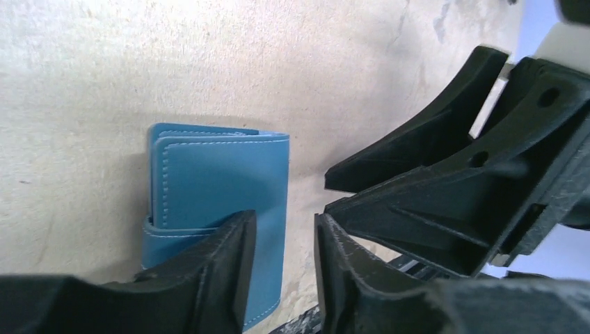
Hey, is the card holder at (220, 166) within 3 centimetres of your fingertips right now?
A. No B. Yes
A
